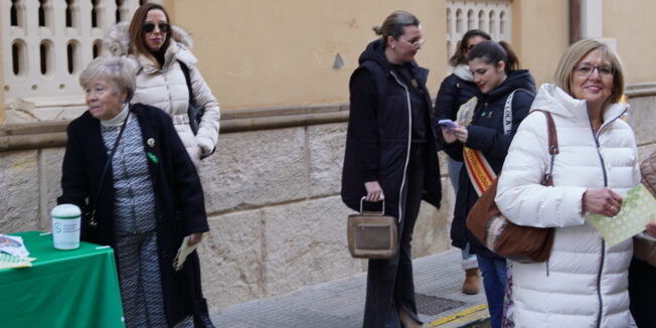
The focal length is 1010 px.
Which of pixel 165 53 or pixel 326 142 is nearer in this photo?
pixel 165 53

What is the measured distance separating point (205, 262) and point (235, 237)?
1.00ft

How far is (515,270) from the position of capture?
3.47 meters

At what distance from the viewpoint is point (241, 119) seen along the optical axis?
21.8ft

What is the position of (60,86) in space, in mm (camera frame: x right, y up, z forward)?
(-1587, 464, 5999)

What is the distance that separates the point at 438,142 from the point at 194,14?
1.89m

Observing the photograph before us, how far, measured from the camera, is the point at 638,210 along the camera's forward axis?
10.5 ft

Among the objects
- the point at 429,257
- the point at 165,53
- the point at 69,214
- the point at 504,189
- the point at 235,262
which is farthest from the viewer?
the point at 429,257

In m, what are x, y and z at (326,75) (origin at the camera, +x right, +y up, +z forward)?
(-0.01, 0.66, 7.49)

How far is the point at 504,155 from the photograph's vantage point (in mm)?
5075

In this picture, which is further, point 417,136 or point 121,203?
point 417,136

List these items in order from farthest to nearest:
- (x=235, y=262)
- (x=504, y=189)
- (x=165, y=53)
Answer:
(x=235, y=262)
(x=165, y=53)
(x=504, y=189)

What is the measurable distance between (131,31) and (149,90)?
0.33 meters

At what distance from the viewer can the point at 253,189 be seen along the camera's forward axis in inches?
267

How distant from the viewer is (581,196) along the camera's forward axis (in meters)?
3.20

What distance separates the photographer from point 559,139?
336cm

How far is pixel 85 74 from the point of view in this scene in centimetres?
449

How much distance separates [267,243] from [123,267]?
228 cm

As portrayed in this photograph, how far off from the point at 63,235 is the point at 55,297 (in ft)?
0.92

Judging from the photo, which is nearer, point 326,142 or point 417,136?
point 417,136

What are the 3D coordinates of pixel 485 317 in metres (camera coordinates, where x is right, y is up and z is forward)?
(0.97, -0.95, 6.22)

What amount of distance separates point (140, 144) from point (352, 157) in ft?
4.52

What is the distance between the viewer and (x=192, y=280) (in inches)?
195
